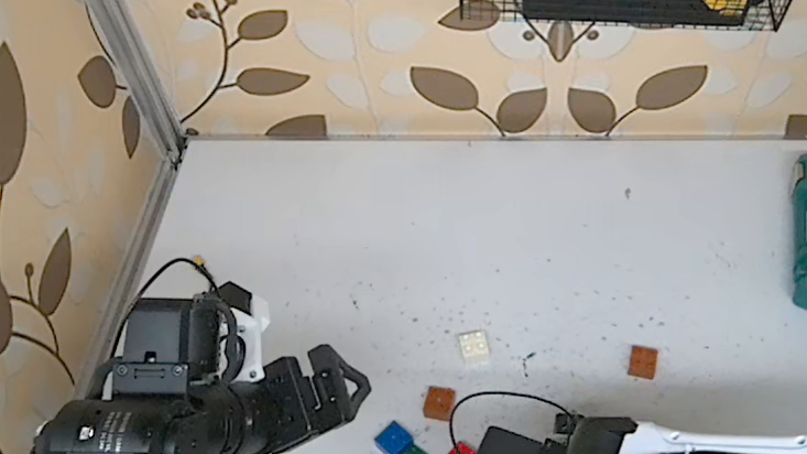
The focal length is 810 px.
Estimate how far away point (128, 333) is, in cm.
54.2
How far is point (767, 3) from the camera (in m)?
0.93
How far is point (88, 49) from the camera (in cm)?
106.5
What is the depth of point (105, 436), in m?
0.48
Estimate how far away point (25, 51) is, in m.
0.90
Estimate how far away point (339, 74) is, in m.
1.18
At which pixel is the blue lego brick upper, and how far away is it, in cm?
(393, 439), 91.5 cm
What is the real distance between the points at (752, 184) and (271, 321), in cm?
74.6
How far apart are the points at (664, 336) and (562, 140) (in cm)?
37.8
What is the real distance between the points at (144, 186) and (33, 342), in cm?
35.4
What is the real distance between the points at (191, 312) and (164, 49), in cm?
70.6
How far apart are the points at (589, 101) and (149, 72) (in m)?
0.64
